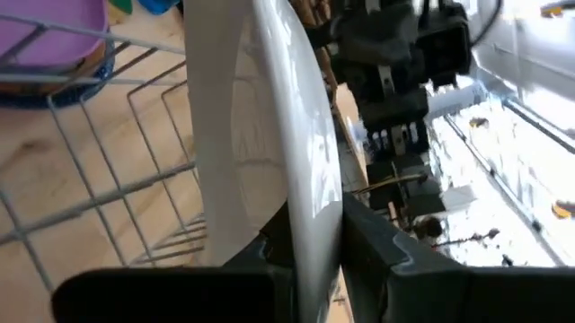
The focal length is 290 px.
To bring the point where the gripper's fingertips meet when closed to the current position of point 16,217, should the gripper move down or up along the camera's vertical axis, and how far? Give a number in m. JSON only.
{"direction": "down", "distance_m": 0.033}

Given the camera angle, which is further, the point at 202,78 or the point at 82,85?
the point at 82,85

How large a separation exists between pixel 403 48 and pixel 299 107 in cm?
19.4

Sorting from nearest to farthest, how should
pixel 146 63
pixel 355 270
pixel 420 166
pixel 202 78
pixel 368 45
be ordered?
pixel 355 270 → pixel 202 78 → pixel 368 45 → pixel 420 166 → pixel 146 63

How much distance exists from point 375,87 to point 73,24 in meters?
0.32

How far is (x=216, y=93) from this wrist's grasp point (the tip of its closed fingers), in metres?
0.10

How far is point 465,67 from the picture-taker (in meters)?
0.28

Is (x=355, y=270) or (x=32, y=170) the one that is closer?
(x=355, y=270)

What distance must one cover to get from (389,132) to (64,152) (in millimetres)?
348

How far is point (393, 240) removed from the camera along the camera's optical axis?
7.1cm

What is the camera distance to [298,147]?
74 millimetres

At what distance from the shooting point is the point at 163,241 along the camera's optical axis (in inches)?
16.33

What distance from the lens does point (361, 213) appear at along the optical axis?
0.288 ft

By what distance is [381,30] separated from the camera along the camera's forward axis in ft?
0.79

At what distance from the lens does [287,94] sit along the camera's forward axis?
75 mm

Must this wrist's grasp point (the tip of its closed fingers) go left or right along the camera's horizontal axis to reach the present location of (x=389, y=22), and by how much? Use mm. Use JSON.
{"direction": "right", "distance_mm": 75}

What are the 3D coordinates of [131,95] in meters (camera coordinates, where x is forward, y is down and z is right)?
(0.433, -0.097, -0.229)

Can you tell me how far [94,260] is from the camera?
319 millimetres

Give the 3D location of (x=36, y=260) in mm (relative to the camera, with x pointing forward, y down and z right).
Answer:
(269, 93, -231)

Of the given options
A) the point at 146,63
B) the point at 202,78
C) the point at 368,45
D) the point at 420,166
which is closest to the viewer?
the point at 202,78

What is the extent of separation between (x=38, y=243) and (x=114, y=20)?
0.34 m

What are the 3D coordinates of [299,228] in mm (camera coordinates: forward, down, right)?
(72, 17, 4)

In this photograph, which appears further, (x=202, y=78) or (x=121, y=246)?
(x=121, y=246)

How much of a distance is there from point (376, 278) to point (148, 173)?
1.387ft

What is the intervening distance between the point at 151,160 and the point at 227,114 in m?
0.32

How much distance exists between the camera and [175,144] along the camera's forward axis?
19.52 inches

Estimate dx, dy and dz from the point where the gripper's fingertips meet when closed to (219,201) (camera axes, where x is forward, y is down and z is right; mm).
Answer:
(68, 6, -50)
